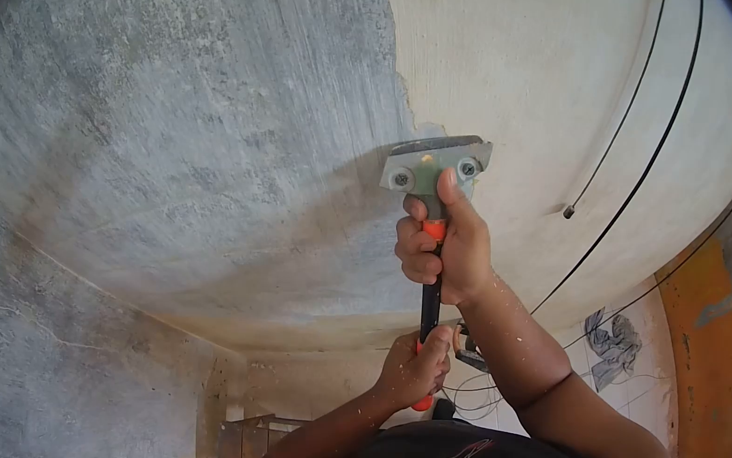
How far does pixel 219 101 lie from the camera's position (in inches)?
7.49

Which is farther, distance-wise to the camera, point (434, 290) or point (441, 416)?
point (441, 416)

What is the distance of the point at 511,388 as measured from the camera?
0.918 feet

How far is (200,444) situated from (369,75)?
4.421 feet

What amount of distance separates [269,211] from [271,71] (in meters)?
0.175

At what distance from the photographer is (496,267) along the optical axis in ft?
1.620

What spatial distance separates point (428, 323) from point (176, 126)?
31.0 centimetres

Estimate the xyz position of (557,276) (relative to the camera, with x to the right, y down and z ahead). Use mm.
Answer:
(438, 99, 546)

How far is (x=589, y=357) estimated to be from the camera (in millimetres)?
1204

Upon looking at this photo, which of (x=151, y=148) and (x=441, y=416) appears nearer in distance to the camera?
(x=151, y=148)

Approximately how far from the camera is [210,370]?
1013 millimetres

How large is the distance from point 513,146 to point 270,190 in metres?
0.249

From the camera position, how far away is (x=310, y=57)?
171 millimetres

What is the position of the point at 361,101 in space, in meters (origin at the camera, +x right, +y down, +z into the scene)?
(-0.003, -0.098, 0.207)

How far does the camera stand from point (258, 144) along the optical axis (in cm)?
23.4

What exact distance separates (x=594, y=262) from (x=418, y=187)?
63.4 cm

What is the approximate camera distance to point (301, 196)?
300 mm

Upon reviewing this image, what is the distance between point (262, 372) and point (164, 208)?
1.270m

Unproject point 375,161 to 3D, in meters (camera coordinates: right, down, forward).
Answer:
(0.009, -0.063, 0.264)

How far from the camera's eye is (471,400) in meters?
1.175
